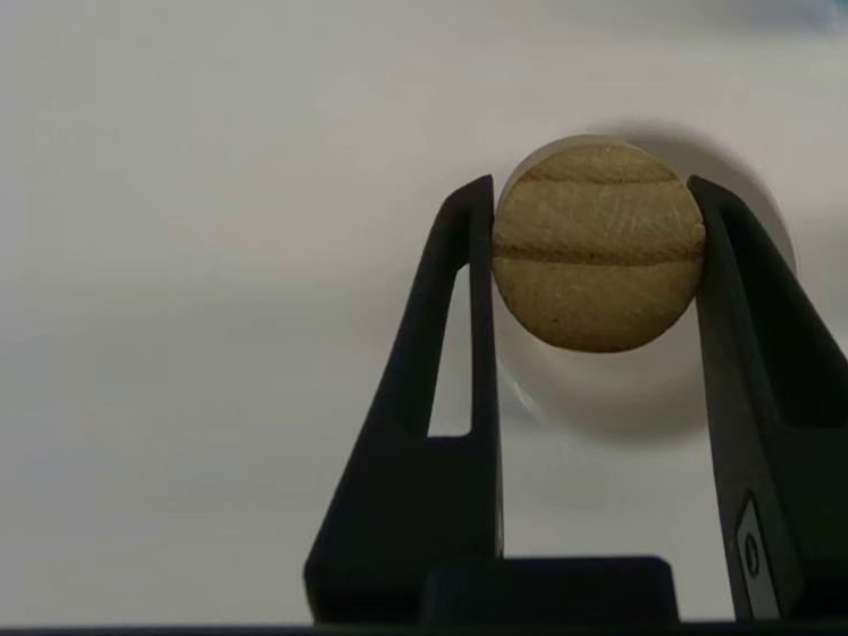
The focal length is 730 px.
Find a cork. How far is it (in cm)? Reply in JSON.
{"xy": [599, 219], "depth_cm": 10.6}
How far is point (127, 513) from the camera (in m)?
0.331
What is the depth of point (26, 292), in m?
0.334
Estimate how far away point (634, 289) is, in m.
0.106
